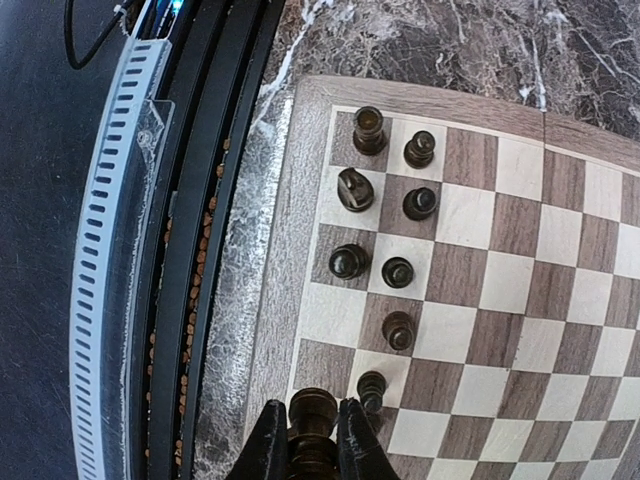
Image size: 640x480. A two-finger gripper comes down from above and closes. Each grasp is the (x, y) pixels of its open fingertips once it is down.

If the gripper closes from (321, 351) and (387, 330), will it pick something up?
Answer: No

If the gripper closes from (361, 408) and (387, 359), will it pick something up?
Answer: Yes

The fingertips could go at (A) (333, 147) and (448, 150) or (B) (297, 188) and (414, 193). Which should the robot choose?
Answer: B

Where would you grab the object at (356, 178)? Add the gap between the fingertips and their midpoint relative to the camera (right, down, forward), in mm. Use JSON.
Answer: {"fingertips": [[320, 207], [389, 183]], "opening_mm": 35, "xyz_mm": [21, -22, 163]}

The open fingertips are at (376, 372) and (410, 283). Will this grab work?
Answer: No

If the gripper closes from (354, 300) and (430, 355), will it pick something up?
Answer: Yes

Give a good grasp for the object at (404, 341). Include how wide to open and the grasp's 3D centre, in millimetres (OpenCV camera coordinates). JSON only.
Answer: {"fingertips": [[362, 335], [431, 314]], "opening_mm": 36, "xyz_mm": [42, 42, 162]}

